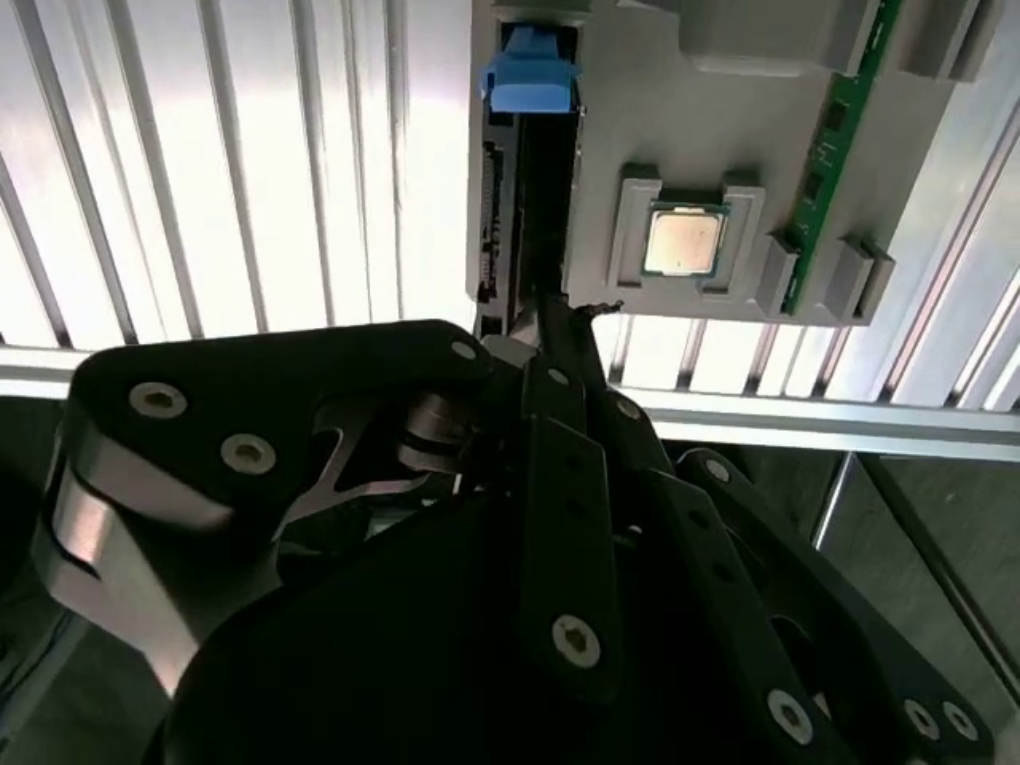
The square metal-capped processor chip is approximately 1.3 inches in width.
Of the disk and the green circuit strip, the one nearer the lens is the disk.
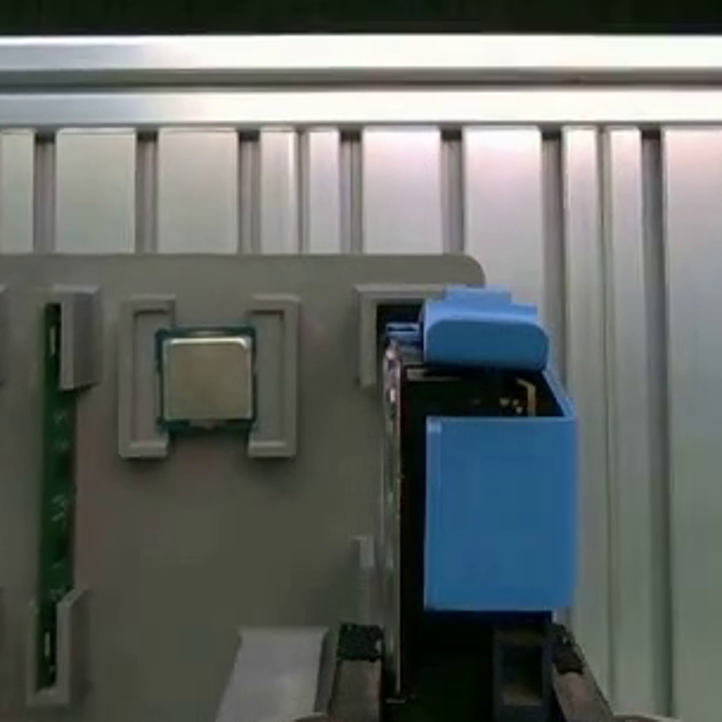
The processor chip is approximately 1.4 inches in width.
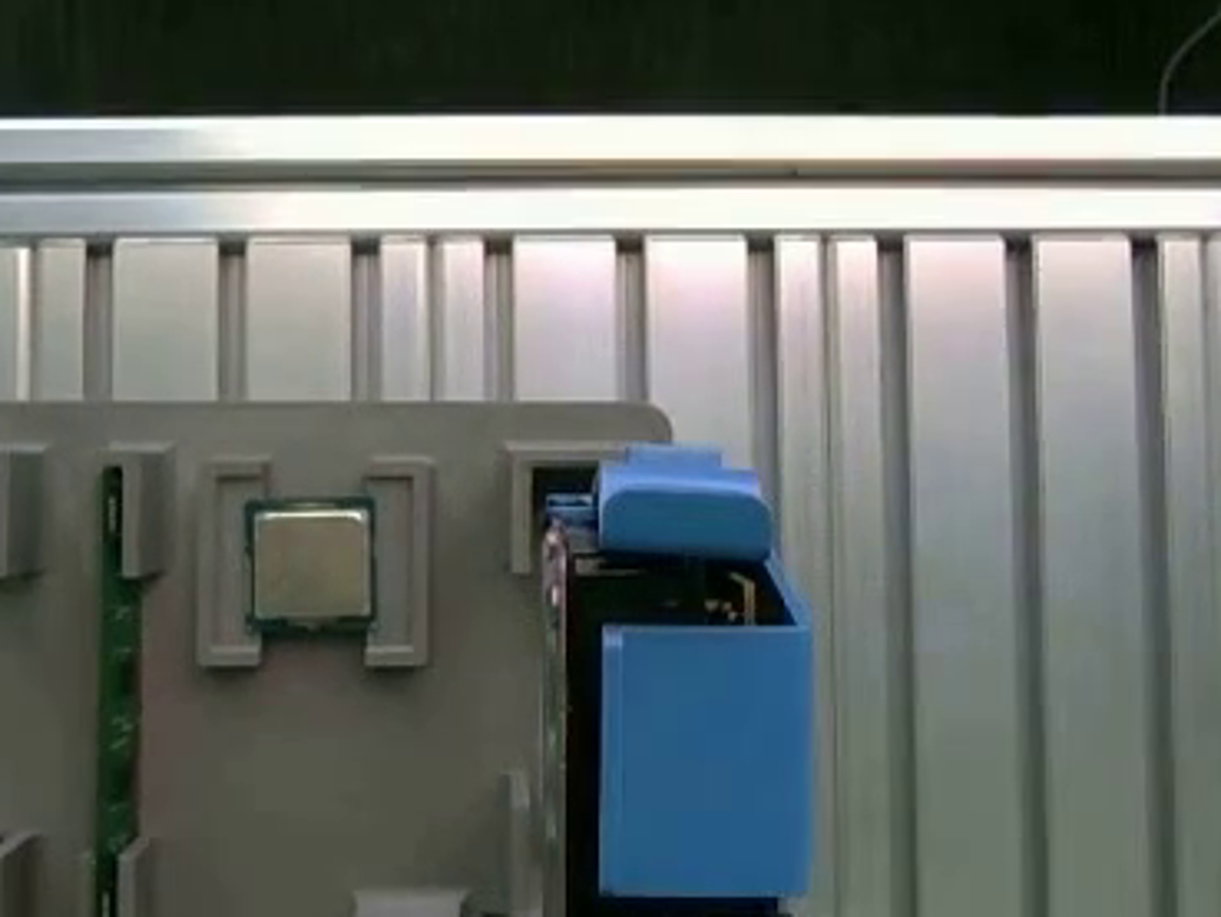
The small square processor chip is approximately 1.3 inches in width.
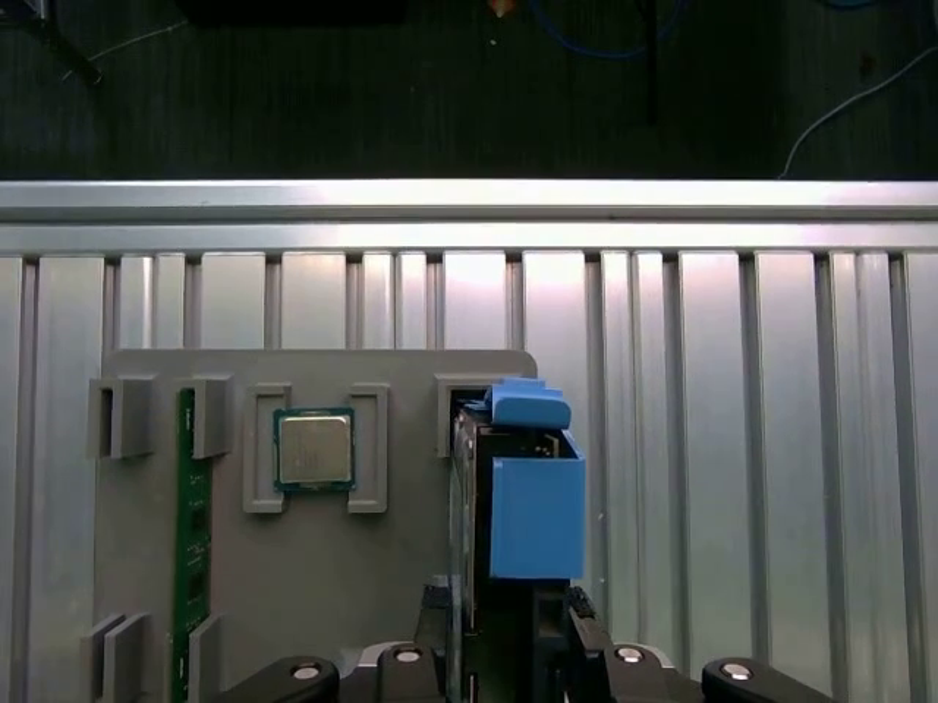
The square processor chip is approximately 1.4 inches in width.
